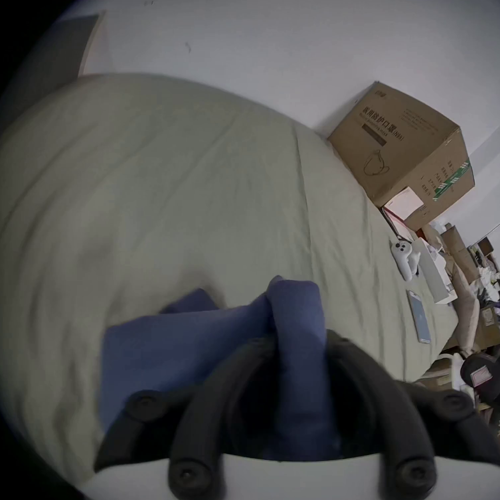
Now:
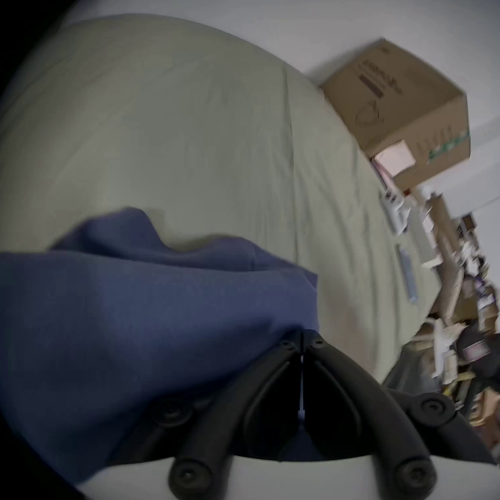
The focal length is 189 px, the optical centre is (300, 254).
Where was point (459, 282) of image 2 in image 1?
[477, 313]
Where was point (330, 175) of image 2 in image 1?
[341, 240]
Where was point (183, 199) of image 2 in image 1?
[233, 285]
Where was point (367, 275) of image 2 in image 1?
[375, 325]
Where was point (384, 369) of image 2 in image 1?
hidden
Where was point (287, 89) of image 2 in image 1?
[299, 155]
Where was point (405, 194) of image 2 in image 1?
[417, 234]
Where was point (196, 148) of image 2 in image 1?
[236, 240]
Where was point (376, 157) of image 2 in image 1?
[385, 205]
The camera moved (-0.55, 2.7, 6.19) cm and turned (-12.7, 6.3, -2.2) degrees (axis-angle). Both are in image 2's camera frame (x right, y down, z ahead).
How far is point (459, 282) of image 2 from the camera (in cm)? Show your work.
Same point in image 1: (477, 313)
Lens distortion: too large to triangulate
Depth ≈ 72.0 cm
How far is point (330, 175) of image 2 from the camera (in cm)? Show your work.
Same point in image 1: (341, 240)
Lens distortion: too large to triangulate
Depth ≈ 28.9 cm
